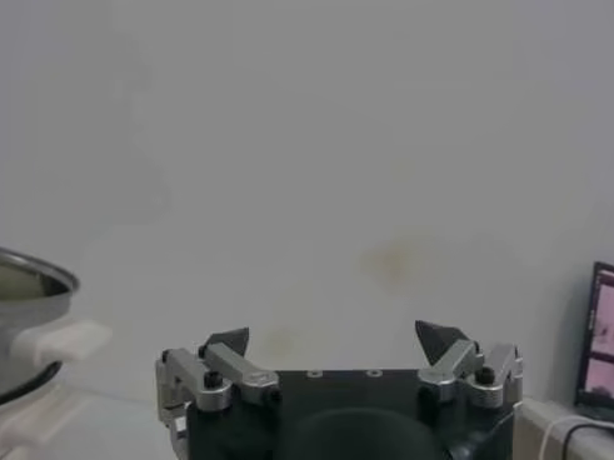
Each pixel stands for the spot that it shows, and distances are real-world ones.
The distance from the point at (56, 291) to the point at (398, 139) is 0.551 meters.
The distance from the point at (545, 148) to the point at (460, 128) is 0.165 meters.
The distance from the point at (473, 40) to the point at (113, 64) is 0.620 meters.
